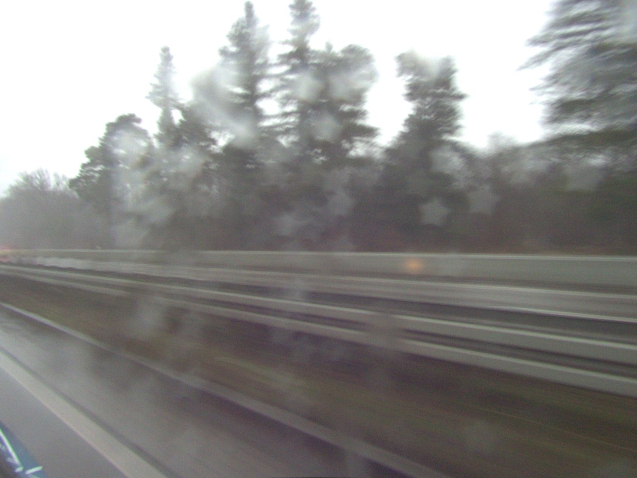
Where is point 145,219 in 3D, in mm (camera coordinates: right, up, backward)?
(-25508, 2768, -58635)

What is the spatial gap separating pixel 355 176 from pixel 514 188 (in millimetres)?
12519

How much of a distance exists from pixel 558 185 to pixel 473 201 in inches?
347

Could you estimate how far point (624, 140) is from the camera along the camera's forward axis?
2129 cm

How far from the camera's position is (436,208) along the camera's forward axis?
32.2m

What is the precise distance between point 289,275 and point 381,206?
97.1 feet

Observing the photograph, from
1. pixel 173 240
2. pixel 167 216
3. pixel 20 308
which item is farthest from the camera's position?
pixel 173 240

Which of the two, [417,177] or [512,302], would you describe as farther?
[417,177]

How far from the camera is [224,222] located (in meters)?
52.7

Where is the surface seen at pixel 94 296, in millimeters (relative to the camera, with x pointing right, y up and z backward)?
(-5875, -1474, -10389)

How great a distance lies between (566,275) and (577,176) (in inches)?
1107

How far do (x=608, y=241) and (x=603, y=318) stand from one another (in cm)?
80

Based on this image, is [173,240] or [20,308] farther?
[173,240]

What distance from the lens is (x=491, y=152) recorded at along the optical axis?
3053 centimetres

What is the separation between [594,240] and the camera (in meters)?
2.72

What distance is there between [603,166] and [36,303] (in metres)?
30.2

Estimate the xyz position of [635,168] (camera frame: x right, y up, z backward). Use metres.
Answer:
(19.62, 4.25, -24.65)

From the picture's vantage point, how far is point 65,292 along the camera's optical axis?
10.4 m

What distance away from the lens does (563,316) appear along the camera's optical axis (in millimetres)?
3148

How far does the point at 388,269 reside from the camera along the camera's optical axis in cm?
370

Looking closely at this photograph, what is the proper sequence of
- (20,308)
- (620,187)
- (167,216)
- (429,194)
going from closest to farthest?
(20,308) → (620,187) → (429,194) → (167,216)

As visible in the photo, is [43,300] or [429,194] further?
[429,194]

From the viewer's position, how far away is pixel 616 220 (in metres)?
23.9
